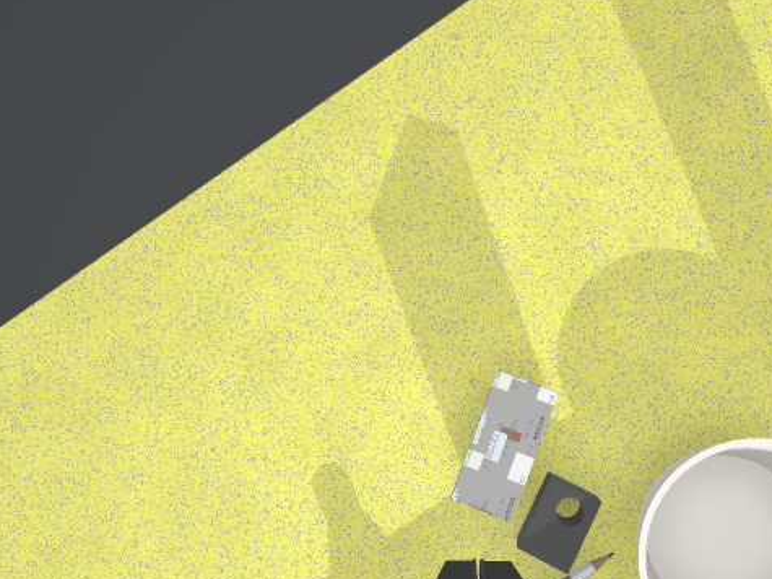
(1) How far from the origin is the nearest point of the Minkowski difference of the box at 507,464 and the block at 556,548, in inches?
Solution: 0.8 in.
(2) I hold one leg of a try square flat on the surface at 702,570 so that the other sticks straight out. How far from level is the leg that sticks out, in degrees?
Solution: 90°.
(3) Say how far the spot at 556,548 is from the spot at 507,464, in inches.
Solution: 4.9 in.
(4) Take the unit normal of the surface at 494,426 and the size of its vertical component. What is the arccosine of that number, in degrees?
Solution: 0°.
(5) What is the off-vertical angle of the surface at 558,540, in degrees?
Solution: 90°.
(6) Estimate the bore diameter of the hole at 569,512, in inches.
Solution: 0.9 in.
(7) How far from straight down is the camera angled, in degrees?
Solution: 13°.
